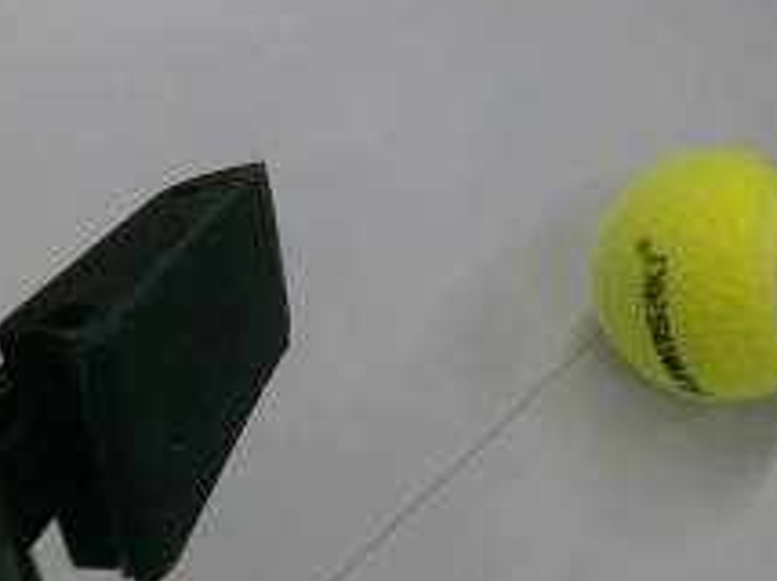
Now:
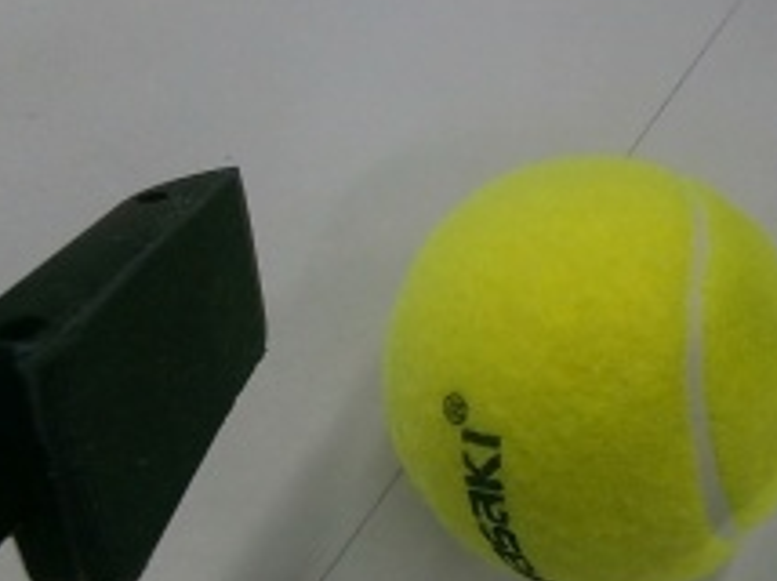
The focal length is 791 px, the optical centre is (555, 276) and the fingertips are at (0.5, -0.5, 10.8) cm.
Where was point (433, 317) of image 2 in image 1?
[633, 206]
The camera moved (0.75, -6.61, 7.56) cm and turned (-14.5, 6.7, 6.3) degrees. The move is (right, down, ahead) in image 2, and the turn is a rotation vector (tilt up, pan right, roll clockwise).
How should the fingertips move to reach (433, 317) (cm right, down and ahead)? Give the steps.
Match in image 1: (633, 206)
Lens distortion: small
With the camera's turn undone = (633, 206) rotated by (14.5, -6.7, -6.3) degrees = (522, -8)
Parallax in y = -8 - 317 = -325 px
Pixels from centre = -8 - 276 = -284 px
Depth = (focal length · move down - pixels from centre · move ahead) / parallax = (791 · (-6.61) - (-284) · 7.56) / (-325) = (-5228.51 - (-2147.04)) / (-325) = -3081.47 / (-325) = 9.5 cm
Right of the camera = (x - centre x) · depth / focal length = (433 - 555) · 9.5 / 791 = -1.5 cm
Down from the camera = (y - centre y) · depth / focal length = (317 - 276) · 9.5 / 791 = 0.5 cm
Offset = (right, down, depth) - fingertips = (-1.5, 0.5, 9.5) - (0.5, -0.5, 10.8) = (-2.0, 1.0, -1.3) cm
Between the fingers? yes
